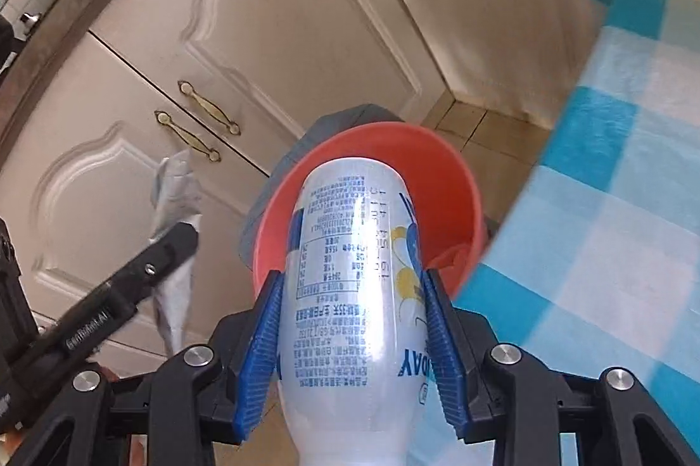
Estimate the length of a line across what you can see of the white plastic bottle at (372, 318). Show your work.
Physical size ≈ 3.8 cm
Opposite edges: (280, 318), (425, 318)
Size in the image = 425 - 280 = 145 px
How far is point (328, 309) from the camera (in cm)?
9.1
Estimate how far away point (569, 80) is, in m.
0.569
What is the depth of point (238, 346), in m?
0.080
